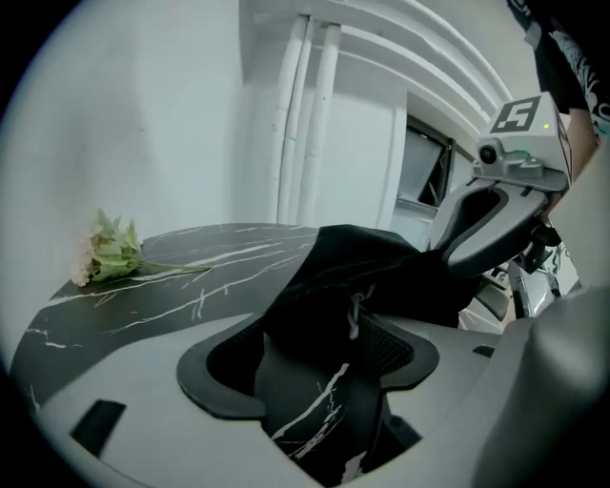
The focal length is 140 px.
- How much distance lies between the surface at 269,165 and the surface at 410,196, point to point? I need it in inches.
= 63.6
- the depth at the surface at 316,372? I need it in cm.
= 9.6
